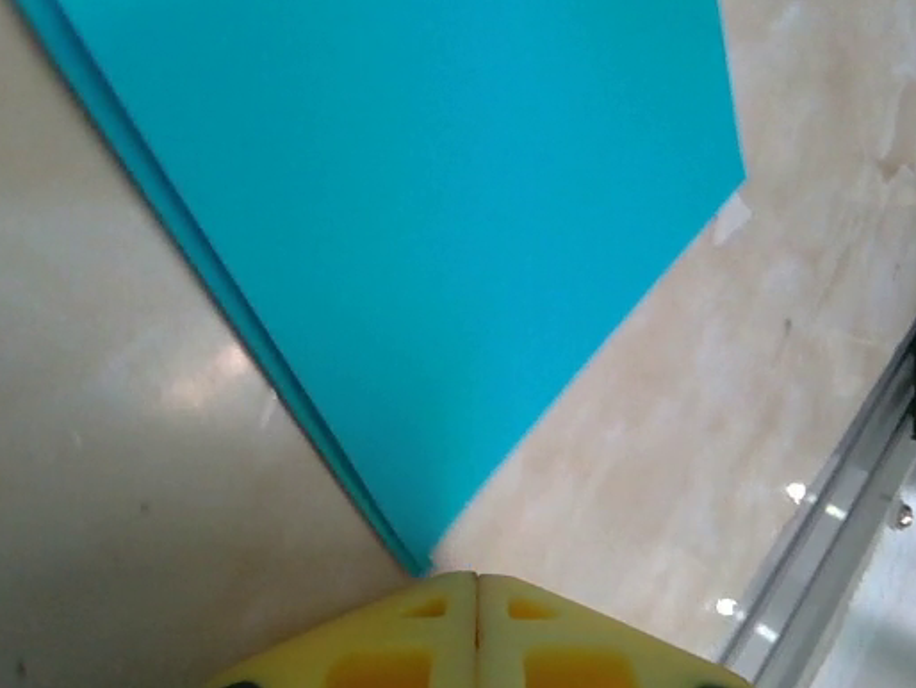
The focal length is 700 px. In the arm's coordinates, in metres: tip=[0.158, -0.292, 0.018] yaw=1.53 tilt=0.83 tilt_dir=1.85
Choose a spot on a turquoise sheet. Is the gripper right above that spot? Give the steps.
Turquoise sheet: pixel (425, 145)
Going straight down, the gripper lands at: (448, 595)
Gap right in the image: about -0.004 m
Gap up in the image: about 0.060 m
Image right, in the arm's axes = (cos(yaw), sin(yaw)) = (cos(1.53), sin(1.53)) = (0.041, 0.999)
Image up, in the arm's axes = (-sin(yaw), cos(yaw)) = (-0.999, 0.041)
Move = gap right * image right + gap up * image up = -0.004 * (0.041, 0.999) + 0.060 * (-0.999, 0.041) = (-0.060, -0.002) m
Goal = tip + move = (0.158, -0.292) + (-0.060, -0.002) = (0.098, -0.294) m
Distance to move = sqrt((-0.060)^2 + (-0.002)^2) = 0.060 m
Lined up (within 0.02 m)? 0.060 >= 0.02, so no
